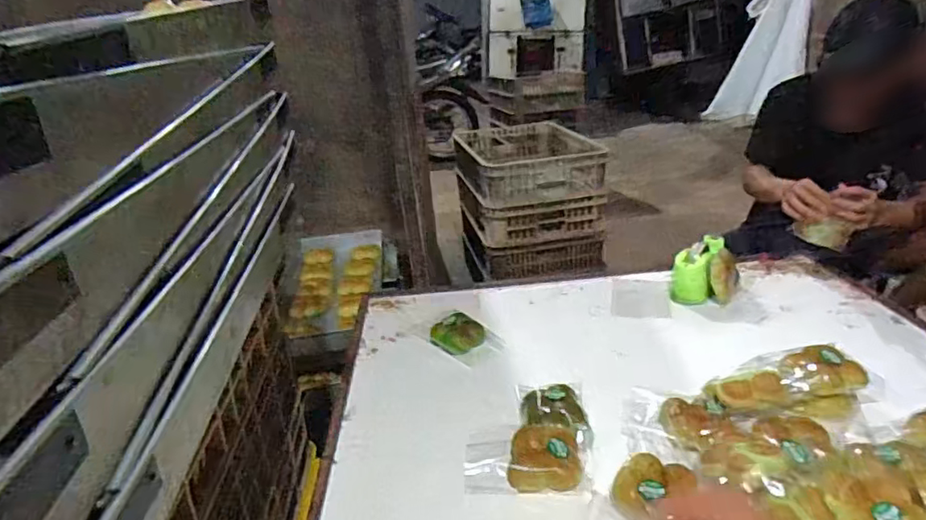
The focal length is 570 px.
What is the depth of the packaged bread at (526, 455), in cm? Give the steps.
Edges: (464, 457), (588, 457)
Actual size ≈ 19.9 cm
Size in pixels = 588 - 464 = 124 px
Depth = focal length · actual size / size in pixels = 570 · 19.9 / 124 = 91.5 cm
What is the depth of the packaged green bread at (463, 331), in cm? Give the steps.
Edges: (429, 336), (495, 337)
Actual size ≈ 14.7 cm
Size in pixels = √((495 - 429)² + (337 - 336)²) = 66 px
Depth = focal length · actual size / size in pixels = 570 · 14.7 / 66 = 127.0 cm
